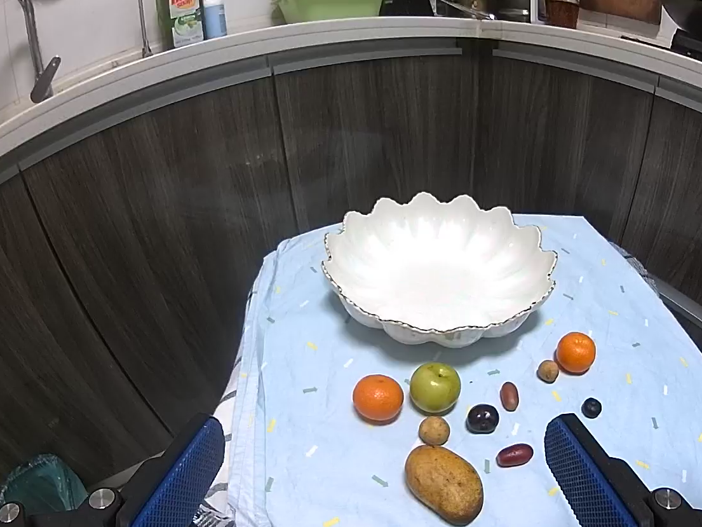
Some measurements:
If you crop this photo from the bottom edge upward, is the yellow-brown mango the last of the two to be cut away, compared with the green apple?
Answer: no
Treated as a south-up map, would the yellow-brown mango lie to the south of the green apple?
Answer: no
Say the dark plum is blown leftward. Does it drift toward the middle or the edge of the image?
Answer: the middle
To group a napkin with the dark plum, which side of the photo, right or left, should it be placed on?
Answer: right
